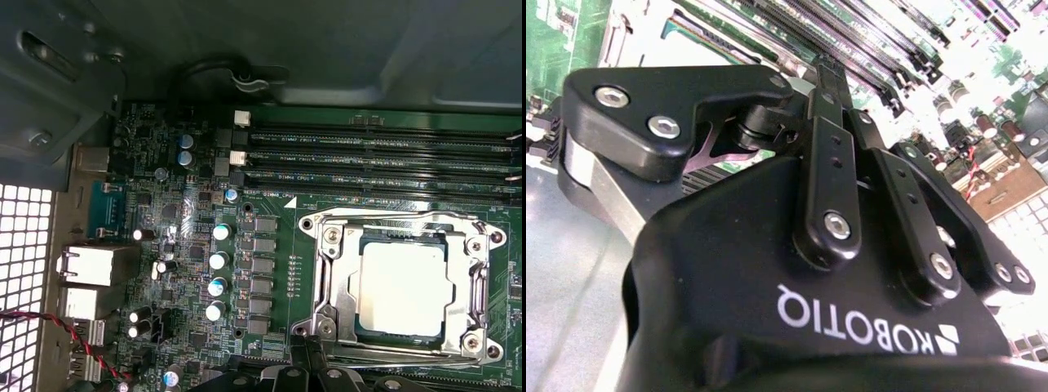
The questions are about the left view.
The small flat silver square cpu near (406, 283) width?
I'd estimate 4.4 cm.
